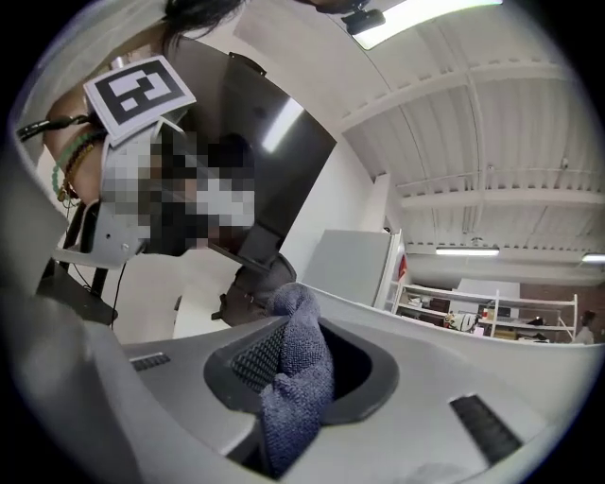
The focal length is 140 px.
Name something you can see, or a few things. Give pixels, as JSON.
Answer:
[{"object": "cloth", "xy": [297, 370]}]

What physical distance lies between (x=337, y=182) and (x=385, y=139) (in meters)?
0.972

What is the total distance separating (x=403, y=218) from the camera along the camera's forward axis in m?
2.096

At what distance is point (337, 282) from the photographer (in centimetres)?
82.8

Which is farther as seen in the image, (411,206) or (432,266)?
(432,266)

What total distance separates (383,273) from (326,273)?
350mm

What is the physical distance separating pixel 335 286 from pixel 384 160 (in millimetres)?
1891

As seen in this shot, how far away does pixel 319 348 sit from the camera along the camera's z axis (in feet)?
0.269

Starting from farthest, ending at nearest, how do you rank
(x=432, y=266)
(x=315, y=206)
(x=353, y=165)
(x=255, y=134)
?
(x=432, y=266) → (x=353, y=165) → (x=315, y=206) → (x=255, y=134)

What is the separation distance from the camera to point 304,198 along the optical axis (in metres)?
0.519

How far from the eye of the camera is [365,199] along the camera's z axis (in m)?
1.679

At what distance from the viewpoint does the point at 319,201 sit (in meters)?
1.149

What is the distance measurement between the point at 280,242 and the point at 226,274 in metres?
0.557

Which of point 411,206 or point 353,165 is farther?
point 411,206

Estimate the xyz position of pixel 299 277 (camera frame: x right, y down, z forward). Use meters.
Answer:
(-0.033, 0.243, 1.021)

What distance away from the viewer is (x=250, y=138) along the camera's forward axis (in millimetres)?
395

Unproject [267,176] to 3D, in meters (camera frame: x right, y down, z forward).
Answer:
(-0.121, -0.224, 0.435)

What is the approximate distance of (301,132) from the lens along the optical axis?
0.502 m
